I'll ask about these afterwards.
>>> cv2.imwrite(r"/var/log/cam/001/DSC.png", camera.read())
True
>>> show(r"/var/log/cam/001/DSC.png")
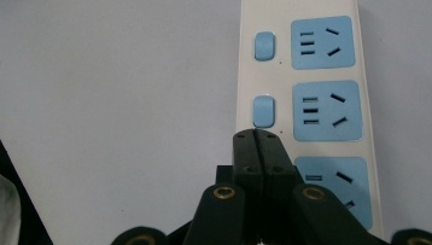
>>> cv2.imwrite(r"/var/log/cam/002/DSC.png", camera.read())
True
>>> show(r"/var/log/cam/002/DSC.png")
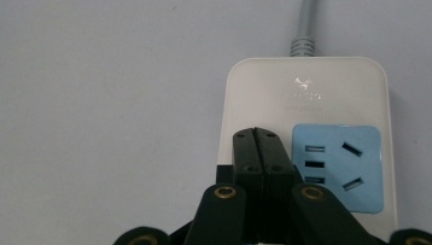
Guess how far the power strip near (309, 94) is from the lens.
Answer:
~4.4 in
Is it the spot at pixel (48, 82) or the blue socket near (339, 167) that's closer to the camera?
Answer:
The blue socket near (339, 167)
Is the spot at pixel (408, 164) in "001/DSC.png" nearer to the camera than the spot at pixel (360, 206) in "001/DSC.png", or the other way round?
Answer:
The spot at pixel (360, 206) in "001/DSC.png"
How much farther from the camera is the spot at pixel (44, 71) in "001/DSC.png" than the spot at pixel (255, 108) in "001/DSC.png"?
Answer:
~3.7 in
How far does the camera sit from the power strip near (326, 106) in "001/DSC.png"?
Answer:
~5.4 in
